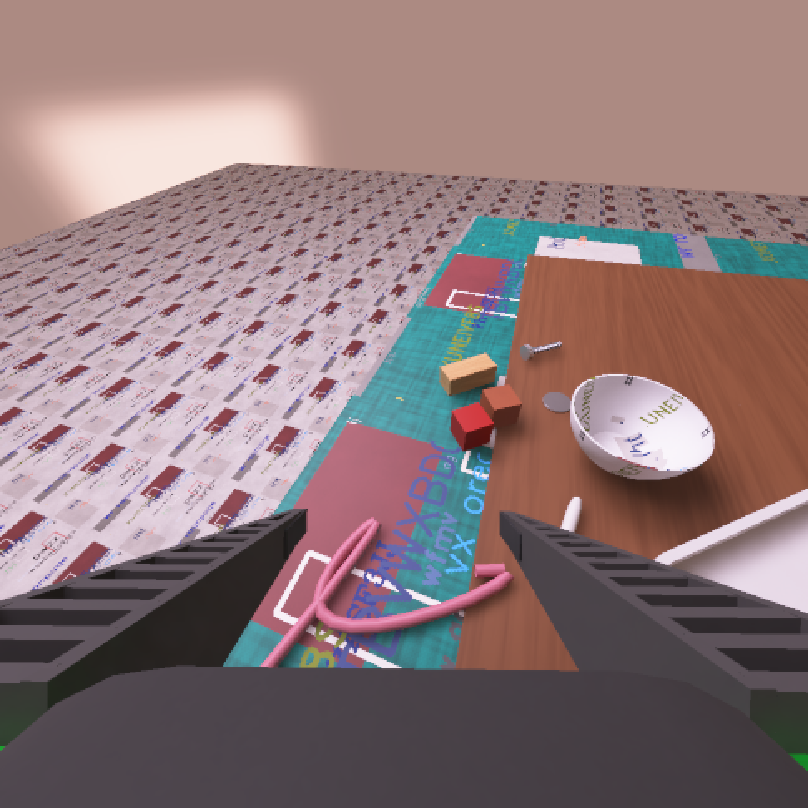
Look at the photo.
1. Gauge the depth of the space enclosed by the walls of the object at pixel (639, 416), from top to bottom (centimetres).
4 centimetres
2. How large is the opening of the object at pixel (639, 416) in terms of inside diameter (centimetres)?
8 centimetres
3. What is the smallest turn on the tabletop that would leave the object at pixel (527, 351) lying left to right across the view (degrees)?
17 degrees
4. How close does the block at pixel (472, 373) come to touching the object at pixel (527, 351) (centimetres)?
4 centimetres
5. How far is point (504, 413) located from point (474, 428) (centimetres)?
3 centimetres
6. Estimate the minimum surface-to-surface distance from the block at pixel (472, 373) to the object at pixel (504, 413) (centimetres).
2 centimetres
